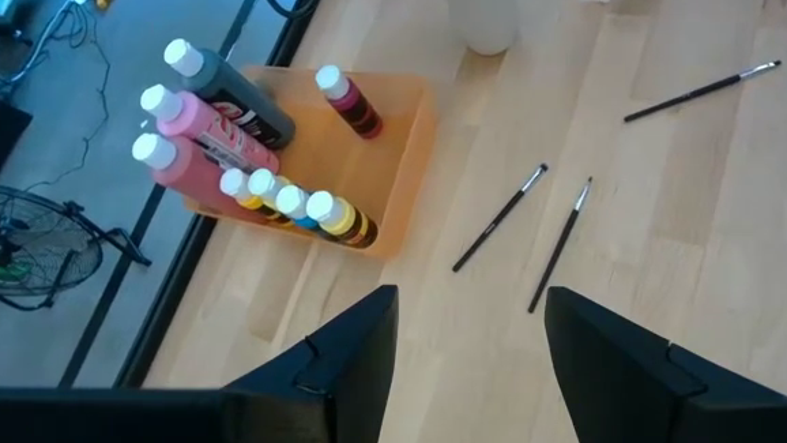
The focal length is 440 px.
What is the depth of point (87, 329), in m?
1.723
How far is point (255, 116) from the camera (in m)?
0.489
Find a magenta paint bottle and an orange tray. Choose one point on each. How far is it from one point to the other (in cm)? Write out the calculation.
Magenta paint bottle: at (188, 119), depth ≈ 41.8 cm
Orange tray: at (369, 171), depth ≈ 50.2 cm
Offset across the image ≈ 16.6 cm
Depth offset = 50.2 - 41.8 = 8.4 cm
Straight-line distance = √(offset across the image² + depth offset²) = √(16.6² + 8.4²) = 18.6 cm
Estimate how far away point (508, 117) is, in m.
0.469
